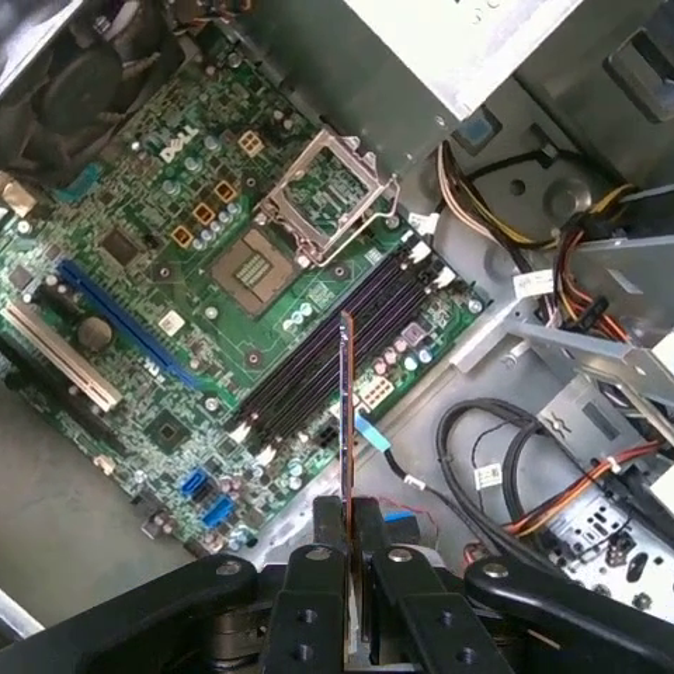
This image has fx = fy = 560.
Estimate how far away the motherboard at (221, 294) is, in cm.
34.1
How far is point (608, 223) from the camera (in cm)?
27.5
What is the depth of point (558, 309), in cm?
31.7
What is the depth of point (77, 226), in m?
0.334
